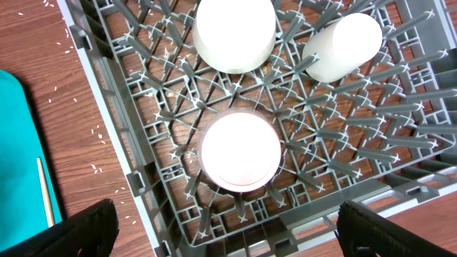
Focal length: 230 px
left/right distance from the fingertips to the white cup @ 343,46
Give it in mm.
131 millimeters to the right
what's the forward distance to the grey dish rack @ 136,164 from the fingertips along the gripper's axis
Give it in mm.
around 179 millimeters
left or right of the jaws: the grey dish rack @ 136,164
left
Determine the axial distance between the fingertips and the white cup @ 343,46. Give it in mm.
around 205 millimeters
